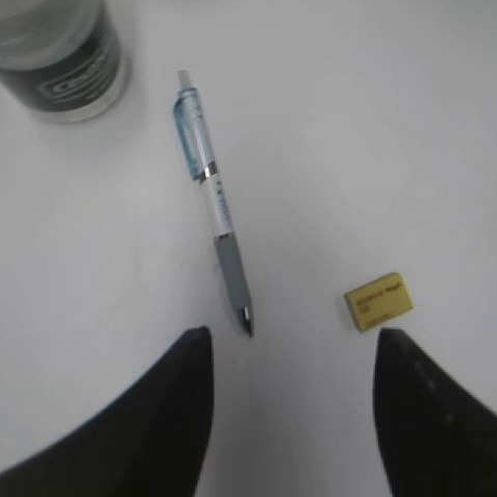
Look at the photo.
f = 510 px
How far off is the bottle from the fingertips in each gripper direction?
3.6 in to the left, 2.6 in up and 4.3 in forward
hmm, the pen located at [189, 116]... left of my hand or right?
left
Looking at the image, how far left or right of the fingertips is the yellow eraser located at [382, 299]?
2.0 in to the right
Tell me how much farther the gripper must advance to line up with the pen located at [189, 116].
6.9 in
fingertips to the yellow eraser located at [382, 299], forward component along the gripper's pointing direction only?
5.6 in
